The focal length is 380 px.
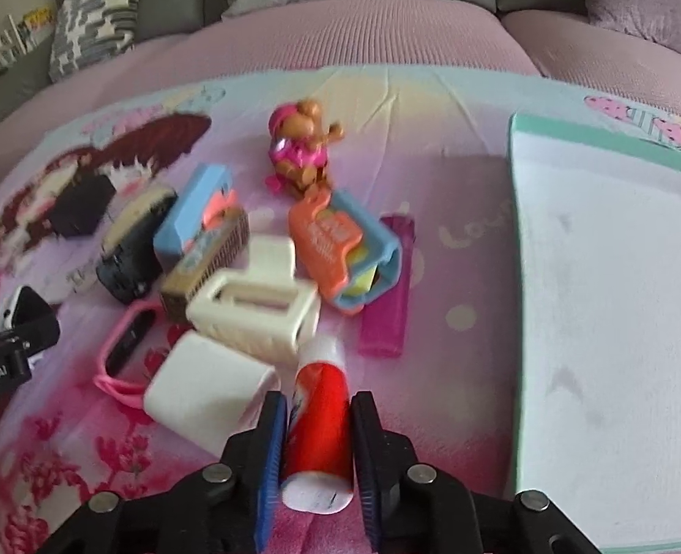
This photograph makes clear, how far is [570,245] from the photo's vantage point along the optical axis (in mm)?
177

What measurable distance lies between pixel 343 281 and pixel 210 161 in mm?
181

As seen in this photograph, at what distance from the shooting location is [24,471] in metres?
0.130

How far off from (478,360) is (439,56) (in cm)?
40.3

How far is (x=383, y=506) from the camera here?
0.067 metres

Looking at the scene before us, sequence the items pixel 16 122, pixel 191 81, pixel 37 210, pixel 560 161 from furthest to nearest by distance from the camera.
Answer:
pixel 16 122 > pixel 191 81 > pixel 37 210 > pixel 560 161

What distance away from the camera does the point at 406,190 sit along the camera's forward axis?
0.224m

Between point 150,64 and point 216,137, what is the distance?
0.498 m

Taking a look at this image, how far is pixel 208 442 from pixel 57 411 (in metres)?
0.113

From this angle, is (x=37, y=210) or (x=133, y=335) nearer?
(x=133, y=335)

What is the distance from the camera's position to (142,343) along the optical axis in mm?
178

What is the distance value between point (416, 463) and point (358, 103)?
289 mm

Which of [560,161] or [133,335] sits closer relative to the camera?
[133,335]

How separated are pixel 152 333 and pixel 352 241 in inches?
4.56

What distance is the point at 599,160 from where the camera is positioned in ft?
0.680

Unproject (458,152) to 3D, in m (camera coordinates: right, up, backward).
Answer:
(0.082, 0.086, -0.240)

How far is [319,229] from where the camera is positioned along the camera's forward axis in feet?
0.601

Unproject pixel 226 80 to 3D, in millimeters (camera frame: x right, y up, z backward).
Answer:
(-133, 240, -396)

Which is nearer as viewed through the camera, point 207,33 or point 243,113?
point 243,113

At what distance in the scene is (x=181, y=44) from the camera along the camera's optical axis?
2.090 ft

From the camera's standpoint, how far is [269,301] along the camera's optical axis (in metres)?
0.155

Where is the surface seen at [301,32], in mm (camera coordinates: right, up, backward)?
(-53, 388, -503)

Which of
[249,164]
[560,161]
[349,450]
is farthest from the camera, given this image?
[249,164]
